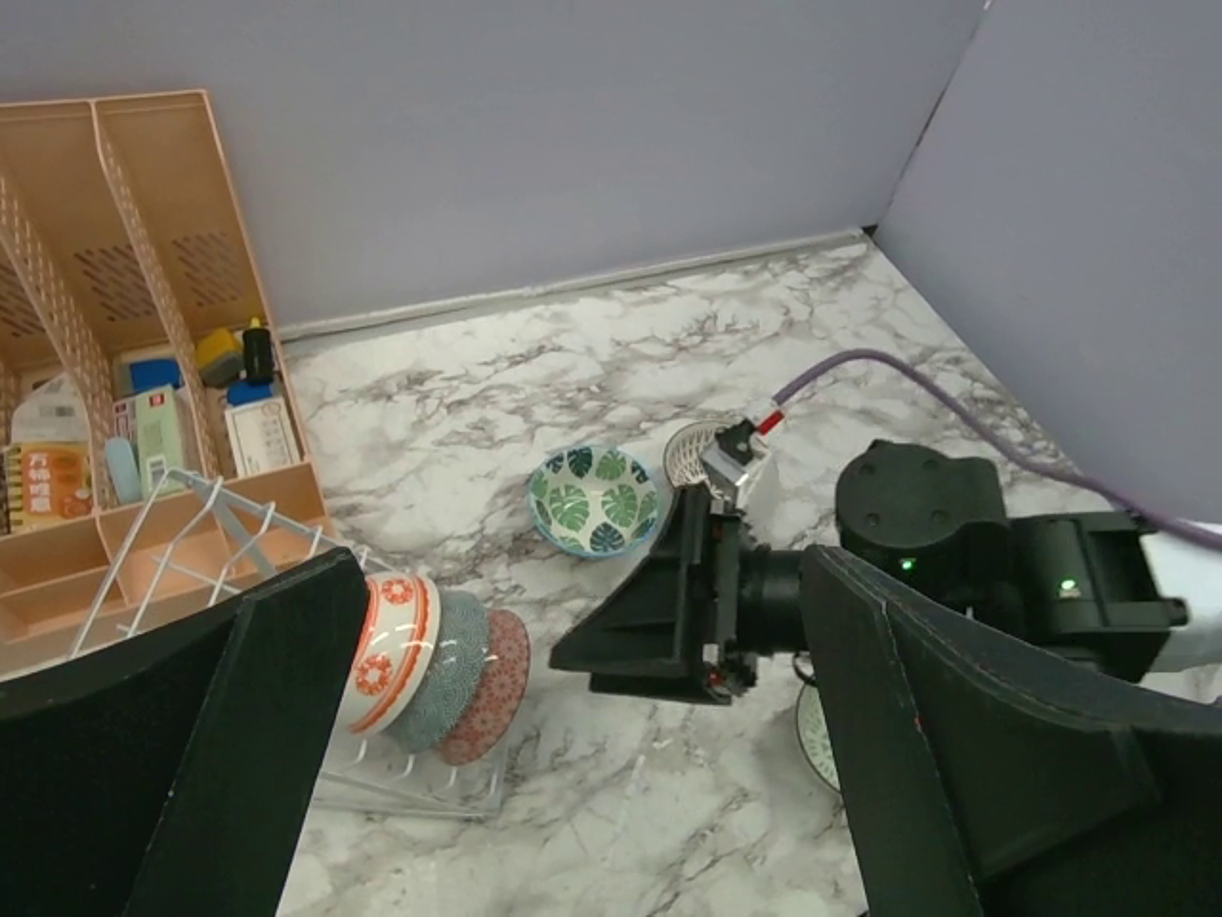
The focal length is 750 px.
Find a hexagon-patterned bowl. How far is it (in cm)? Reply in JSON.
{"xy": [596, 501], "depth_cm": 74.4}
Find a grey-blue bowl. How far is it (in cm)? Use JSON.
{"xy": [443, 698], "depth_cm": 48.0}
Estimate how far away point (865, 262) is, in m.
1.064
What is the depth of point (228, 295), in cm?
75.9
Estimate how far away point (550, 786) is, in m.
0.595
